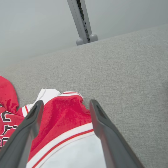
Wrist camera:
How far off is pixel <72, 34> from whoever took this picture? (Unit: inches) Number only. 23.3
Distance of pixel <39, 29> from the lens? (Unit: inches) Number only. 22.2
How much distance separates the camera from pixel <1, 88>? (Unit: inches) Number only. 10.5
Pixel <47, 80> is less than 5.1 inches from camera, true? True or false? False.
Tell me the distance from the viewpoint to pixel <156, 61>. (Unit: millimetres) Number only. 229
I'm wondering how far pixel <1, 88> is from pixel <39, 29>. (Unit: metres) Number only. 0.417
